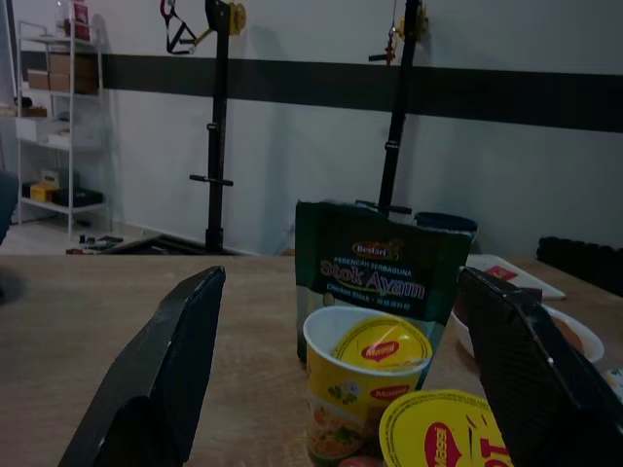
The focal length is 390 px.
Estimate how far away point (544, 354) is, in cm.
7.0
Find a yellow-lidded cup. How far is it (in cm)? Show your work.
Location: (348, 396)
Endpoints: (308, 387), (416, 383)
Size in the image = sqrt((416 - 308)**2 + (387 - 383)**2) = 108 px
True size ~ 8.0 cm
Depth = focal length * true size / size in the image = 390 * 8.0 / 108 = 28.9 cm
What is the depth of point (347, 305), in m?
0.38
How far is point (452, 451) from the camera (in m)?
0.21
